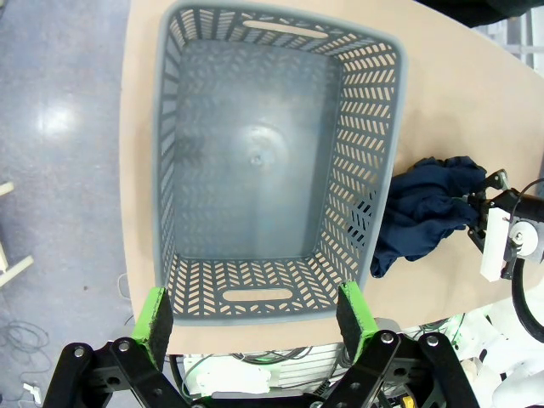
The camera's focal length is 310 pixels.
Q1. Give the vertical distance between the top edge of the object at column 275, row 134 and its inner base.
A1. approx. 12.0 centimeters

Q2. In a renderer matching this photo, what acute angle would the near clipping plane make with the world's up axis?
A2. approx. 66°

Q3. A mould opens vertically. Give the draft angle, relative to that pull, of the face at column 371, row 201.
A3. approx. 1°

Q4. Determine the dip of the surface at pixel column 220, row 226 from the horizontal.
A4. approx. 1°

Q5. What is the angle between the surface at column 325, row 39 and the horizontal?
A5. approx. 88°

